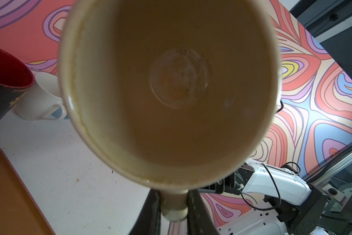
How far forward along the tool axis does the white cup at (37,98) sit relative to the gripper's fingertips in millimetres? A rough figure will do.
237 millimetres.
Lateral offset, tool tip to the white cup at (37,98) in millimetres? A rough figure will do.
My estimate is 307 millimetres to the left.
